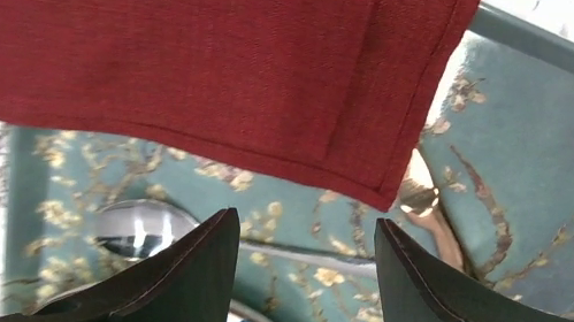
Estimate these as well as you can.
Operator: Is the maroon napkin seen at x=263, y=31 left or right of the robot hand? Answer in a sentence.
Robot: With respect to the fingers, the maroon napkin seen at x=263, y=31 is located on the left.
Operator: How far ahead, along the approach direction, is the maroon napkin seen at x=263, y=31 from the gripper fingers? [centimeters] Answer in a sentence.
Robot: The gripper's remaining advance to be level with the maroon napkin seen at x=263, y=31 is 8cm.
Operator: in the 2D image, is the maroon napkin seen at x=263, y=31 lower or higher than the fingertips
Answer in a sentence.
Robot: The maroon napkin seen at x=263, y=31 is higher in the 2D image.
